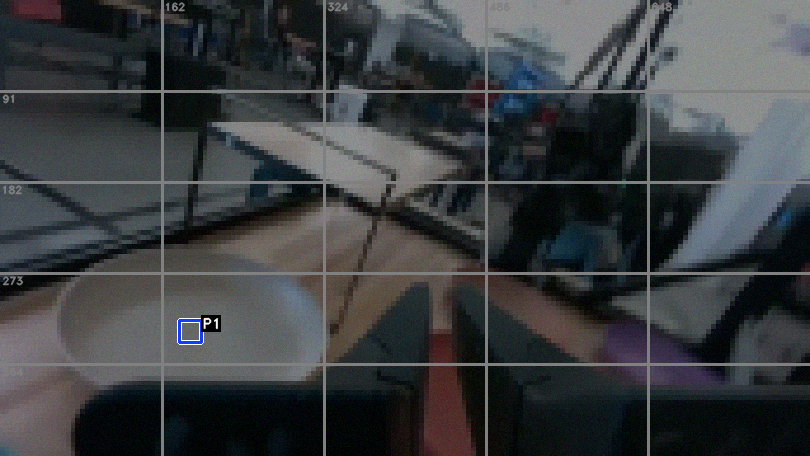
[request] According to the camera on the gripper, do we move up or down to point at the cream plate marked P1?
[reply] down
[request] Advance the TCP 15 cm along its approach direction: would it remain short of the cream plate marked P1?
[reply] Yes.
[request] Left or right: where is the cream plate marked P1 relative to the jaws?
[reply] left
